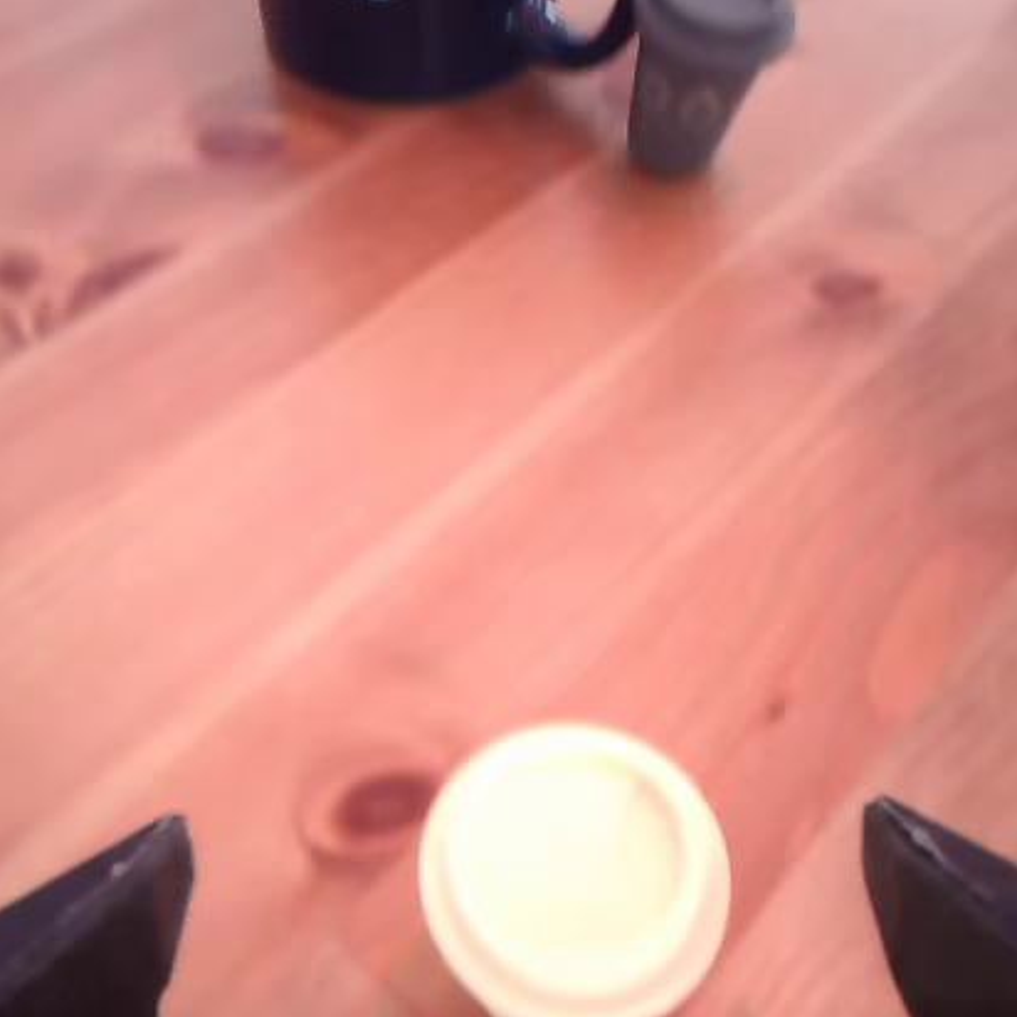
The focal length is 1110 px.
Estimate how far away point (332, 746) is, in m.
0.187
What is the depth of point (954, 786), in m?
0.183
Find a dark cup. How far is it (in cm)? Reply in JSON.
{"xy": [361, 43], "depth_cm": 28.1}
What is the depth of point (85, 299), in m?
0.250
